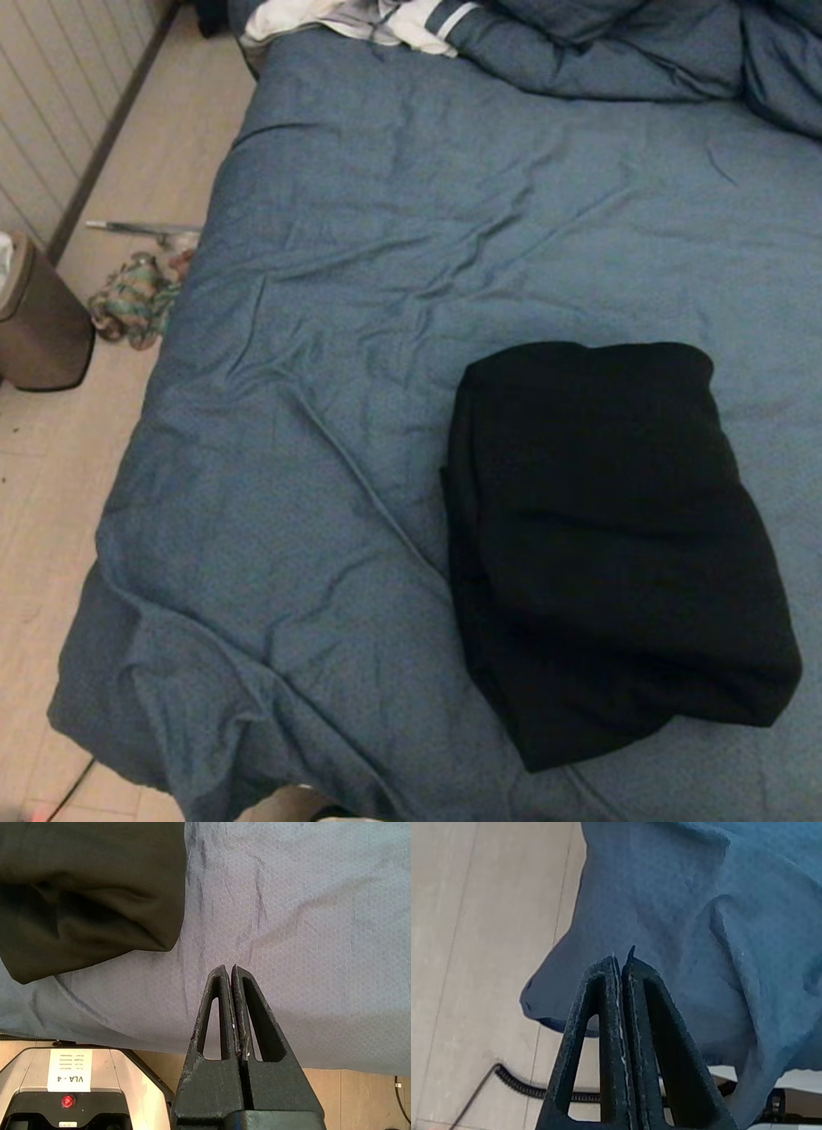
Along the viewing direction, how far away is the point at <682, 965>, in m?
Approx. 0.384 meters
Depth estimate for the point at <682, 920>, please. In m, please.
Approx. 0.369 meters
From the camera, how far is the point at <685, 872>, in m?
Approx. 0.361 meters
